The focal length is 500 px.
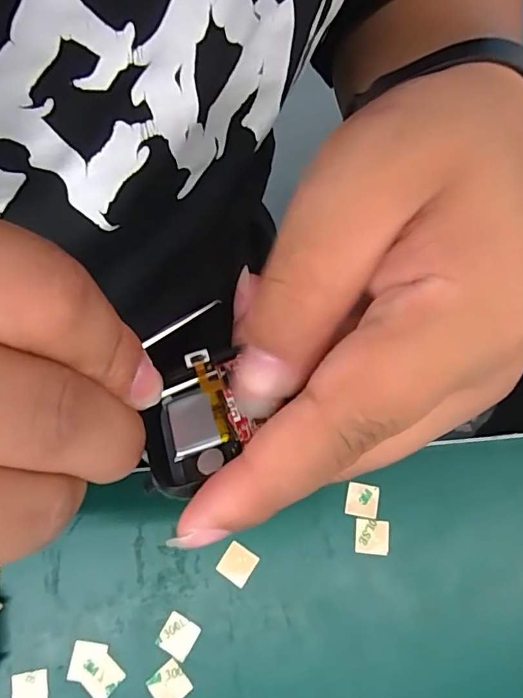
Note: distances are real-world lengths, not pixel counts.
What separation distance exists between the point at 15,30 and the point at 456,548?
0.26 metres

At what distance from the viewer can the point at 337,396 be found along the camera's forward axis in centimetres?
10.4

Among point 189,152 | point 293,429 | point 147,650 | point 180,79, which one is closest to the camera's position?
point 293,429

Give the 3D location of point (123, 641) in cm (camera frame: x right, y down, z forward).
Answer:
(-6.1, 13.2, 22.7)

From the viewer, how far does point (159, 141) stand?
0.625ft

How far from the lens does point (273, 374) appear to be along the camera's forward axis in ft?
0.41

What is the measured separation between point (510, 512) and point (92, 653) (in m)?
0.20

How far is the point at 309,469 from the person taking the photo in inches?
4.16

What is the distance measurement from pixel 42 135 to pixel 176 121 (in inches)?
1.91

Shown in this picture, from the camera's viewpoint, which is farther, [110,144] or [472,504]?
[472,504]

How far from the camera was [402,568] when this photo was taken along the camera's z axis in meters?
0.23

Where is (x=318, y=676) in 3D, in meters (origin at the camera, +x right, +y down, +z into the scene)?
(0.025, 0.142, 0.214)

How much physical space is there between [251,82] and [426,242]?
0.412 feet

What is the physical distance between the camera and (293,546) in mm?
236

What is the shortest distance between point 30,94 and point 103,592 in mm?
208

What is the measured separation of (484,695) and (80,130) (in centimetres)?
28.1

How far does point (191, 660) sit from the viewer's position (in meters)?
0.22

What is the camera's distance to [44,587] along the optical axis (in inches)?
9.35

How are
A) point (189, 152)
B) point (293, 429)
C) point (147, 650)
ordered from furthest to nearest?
point (147, 650), point (189, 152), point (293, 429)

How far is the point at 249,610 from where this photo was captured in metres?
0.23

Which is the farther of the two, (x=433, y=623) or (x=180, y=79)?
(x=433, y=623)

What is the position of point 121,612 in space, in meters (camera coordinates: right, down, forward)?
(-0.063, 0.121, 0.230)

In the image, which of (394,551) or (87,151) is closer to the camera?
(87,151)
